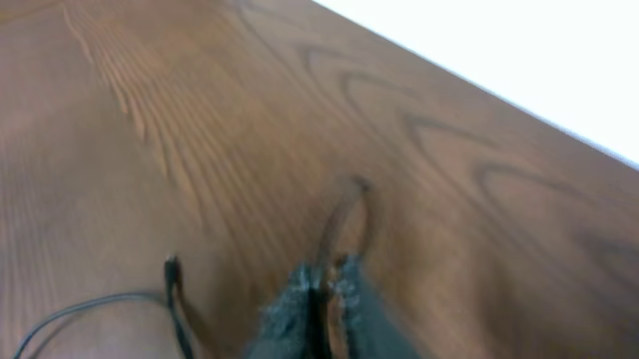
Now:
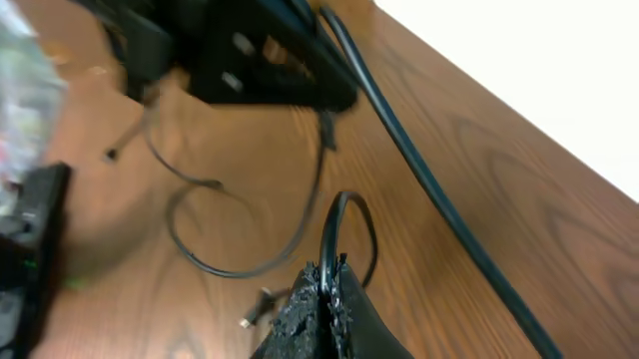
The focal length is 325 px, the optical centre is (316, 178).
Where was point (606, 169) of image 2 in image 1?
[457, 61]
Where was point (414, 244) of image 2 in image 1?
[271, 202]
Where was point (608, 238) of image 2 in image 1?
[470, 133]
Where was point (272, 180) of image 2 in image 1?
[90, 177]
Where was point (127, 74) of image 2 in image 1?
moved
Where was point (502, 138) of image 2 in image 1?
[355, 56]
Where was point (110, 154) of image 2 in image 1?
out of view
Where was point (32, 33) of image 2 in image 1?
out of view
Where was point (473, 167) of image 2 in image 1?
[327, 95]
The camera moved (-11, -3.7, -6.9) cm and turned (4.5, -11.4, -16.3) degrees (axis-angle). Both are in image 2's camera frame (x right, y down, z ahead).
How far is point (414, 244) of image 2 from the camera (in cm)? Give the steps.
In image 1: (271, 202)
Lens distortion: small
With the camera's turn undone = (271, 202) rotated by (-4.5, 11.4, 16.3) degrees = (327, 223)
Disparity in x = 327 - 414 = -87 px
Pixels from centre = 327 - 316 = 11 px
Depth = (focal length * move right - pixels from centre * move ahead) / disparity = (325 * (-11) - 11 * (-6.9)) / (-87) = (-3575 - (-75.9)) / (-87) = -3499.1 / (-87) = 40.2 cm
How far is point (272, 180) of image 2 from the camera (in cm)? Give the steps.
In image 1: (90, 177)
Lens distortion: small
With the camera's turn undone = (90, 177) rotated by (-4.5, 11.4, 16.3) degrees = (180, 153)
Disparity in x = 180 - 272 = -92 px
Pixels from centre = 180 - 316 = -136 px
Depth = (focal length * move right - pixels from centre * move ahead) / disparity = (325 * (-11) - (-136) * (-6.9)) / (-92) = (-3575 - 938.4) / (-92) = -4513.4 / (-92) = 49.1 cm
